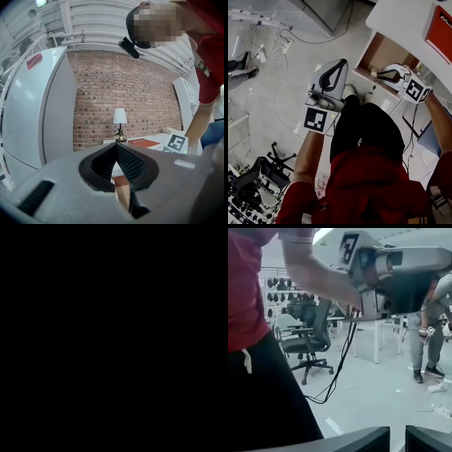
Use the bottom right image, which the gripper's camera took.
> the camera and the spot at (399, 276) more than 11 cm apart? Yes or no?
Yes.
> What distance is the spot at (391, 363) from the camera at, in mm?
2054 mm.
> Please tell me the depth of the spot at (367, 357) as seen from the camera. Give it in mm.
2430 mm.
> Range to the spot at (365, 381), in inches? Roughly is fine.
65 in.
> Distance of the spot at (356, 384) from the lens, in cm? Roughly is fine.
161 cm.
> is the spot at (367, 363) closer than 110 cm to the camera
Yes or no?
No.
